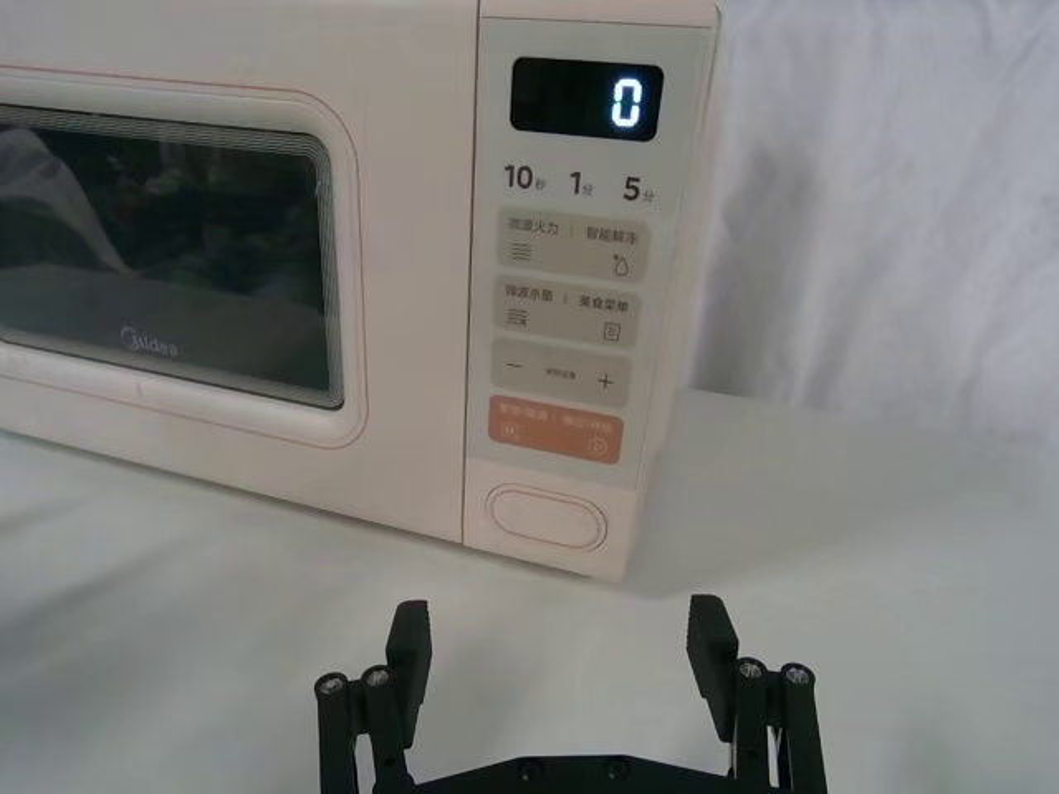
Along the camera's viewing axis, the button located at (545, 518) is 303 millimeters out.
Measured end to end, the button located at (545, 518) is approximately 57 millimeters.
